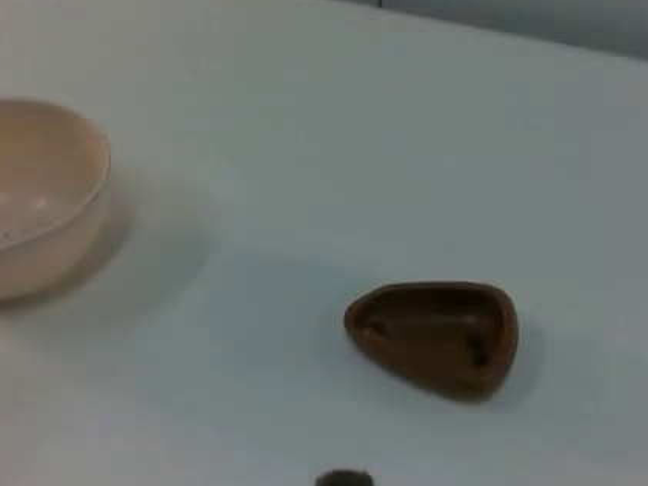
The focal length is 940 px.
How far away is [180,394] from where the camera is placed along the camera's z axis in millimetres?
507

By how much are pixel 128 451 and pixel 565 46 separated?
484 millimetres

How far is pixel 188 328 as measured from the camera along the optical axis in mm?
543

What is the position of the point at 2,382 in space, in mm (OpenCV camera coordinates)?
(-177, 77, 517)

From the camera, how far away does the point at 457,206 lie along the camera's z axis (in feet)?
2.026

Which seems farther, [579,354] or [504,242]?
[504,242]

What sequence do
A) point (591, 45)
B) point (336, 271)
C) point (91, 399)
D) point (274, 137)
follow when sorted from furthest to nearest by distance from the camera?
point (591, 45) > point (274, 137) > point (336, 271) > point (91, 399)

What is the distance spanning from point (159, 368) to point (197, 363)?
0.84 inches

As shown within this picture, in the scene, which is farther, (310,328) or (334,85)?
(334,85)

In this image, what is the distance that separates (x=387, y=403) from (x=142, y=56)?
0.399 meters

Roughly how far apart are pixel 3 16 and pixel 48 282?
0.367 meters

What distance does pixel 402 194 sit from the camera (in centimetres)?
62.8

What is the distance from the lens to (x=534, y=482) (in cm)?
46.0

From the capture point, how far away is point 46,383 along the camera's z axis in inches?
20.28

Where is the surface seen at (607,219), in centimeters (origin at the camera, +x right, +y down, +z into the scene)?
(18.2, -1.5, 60.5)

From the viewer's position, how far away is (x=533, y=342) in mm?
528

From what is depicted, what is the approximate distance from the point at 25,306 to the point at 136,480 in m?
0.148

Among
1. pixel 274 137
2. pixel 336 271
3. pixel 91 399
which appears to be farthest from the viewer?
pixel 274 137

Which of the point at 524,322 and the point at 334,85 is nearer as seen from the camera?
the point at 524,322

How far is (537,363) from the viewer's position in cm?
51.6

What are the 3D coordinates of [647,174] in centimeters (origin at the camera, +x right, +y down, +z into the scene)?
(21.8, -4.6, 63.7)

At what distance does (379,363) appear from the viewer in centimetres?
51.9

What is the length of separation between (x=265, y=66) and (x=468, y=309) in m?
0.311
